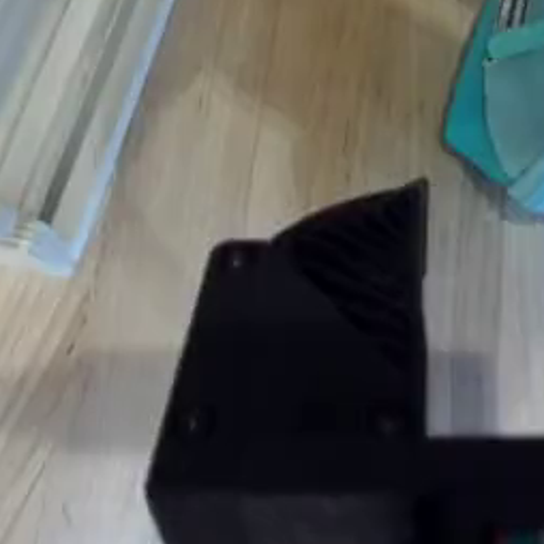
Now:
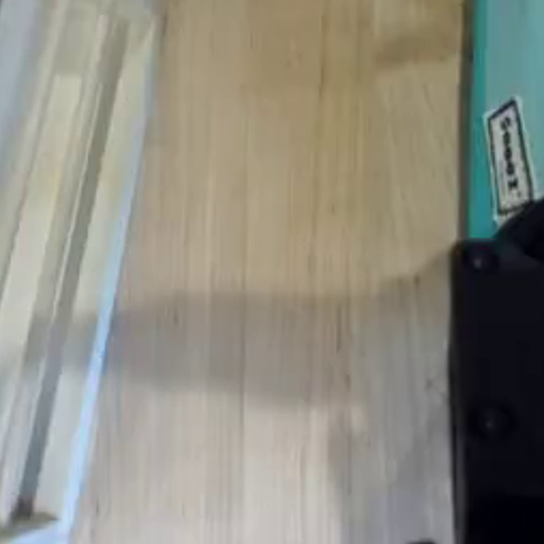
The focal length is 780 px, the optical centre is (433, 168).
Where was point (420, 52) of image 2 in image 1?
out of view
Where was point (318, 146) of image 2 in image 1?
out of view
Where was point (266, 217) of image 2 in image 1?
[294, 31]
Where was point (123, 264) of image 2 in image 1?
[159, 48]
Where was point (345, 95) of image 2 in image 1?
out of view
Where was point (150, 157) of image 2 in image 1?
out of view
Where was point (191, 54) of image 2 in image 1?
out of view
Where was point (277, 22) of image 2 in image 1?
out of view
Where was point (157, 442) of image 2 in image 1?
[168, 201]
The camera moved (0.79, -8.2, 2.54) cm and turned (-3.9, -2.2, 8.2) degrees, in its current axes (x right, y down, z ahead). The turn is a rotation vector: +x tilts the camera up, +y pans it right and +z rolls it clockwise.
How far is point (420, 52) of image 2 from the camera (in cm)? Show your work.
Same point in image 1: out of view, so can't triangulate
Estimated depth ≈ 29.1 cm
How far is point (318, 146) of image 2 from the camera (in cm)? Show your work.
Same point in image 1: out of view, so can't triangulate
Estimated depth ≈ 27.9 cm
